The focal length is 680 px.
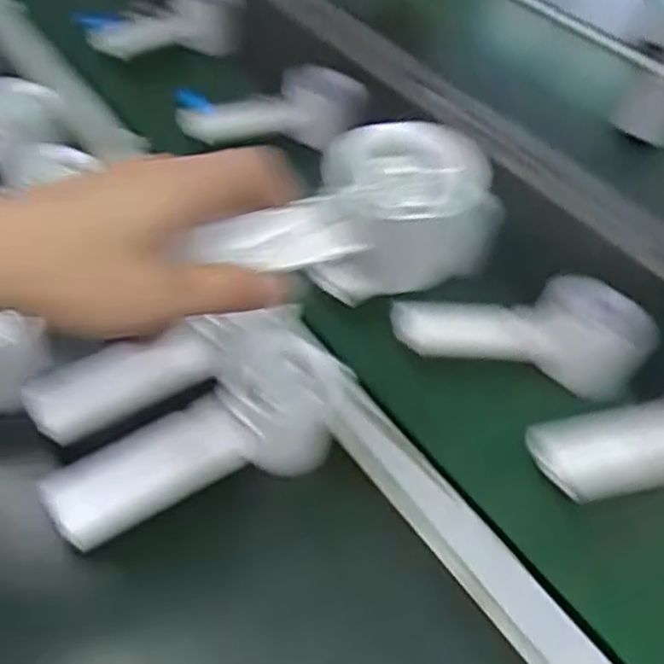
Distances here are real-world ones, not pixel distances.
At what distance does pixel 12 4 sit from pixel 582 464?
0.76m

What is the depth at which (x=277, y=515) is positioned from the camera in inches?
19.03

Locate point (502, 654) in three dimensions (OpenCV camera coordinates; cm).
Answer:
(13.1, 24.7, 51.9)

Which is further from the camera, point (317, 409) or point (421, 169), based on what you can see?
point (317, 409)

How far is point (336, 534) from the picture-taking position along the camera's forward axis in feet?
1.63

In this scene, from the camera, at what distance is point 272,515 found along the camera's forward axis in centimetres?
48.3

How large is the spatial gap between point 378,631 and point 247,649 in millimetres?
103

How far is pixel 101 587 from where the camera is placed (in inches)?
19.22

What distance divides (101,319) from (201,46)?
2.103ft

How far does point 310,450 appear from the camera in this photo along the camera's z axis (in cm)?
39.8

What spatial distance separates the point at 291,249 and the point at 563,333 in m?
0.26

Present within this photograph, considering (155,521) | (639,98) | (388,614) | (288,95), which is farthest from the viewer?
(639,98)

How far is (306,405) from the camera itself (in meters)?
0.39

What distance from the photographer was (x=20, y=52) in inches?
28.63

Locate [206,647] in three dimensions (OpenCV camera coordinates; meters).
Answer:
(-0.096, 0.242, 0.519)

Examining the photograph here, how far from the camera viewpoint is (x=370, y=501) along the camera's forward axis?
480 mm

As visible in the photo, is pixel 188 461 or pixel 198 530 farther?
pixel 198 530

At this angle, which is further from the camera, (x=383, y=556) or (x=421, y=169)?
(x=383, y=556)

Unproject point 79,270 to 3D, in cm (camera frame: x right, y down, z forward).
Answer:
(-8.6, -2.1, 23.0)

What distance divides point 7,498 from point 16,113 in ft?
1.03

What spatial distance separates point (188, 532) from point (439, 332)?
228mm

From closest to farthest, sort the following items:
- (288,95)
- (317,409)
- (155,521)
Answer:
(317,409)
(155,521)
(288,95)

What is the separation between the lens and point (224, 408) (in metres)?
0.37
